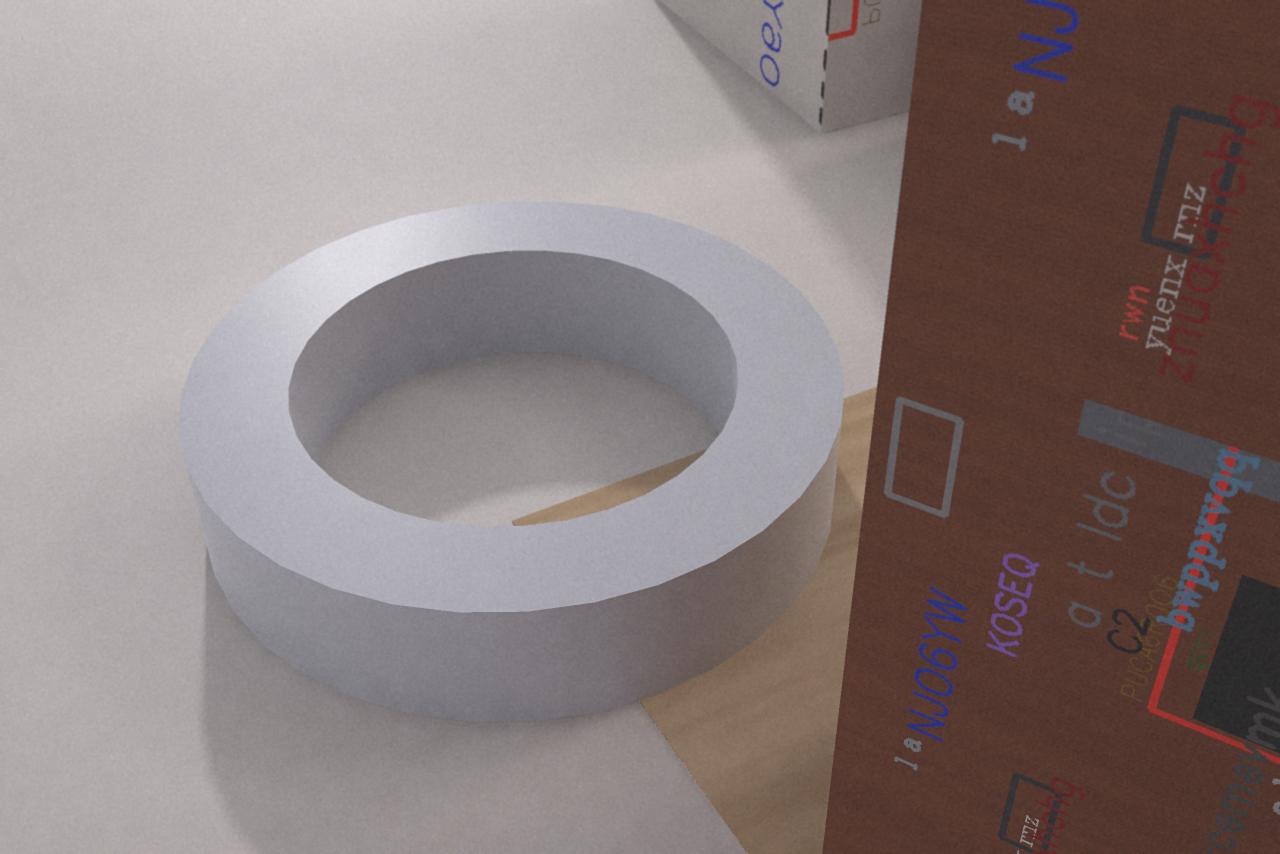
For a two-finger grasp, how wide is the roll of tape? Answer: Probably around 10.3 centimetres.
What's the distance from my viewpoint to the roll of tape? Answer: The camera is 22.0 centimetres from the roll of tape.
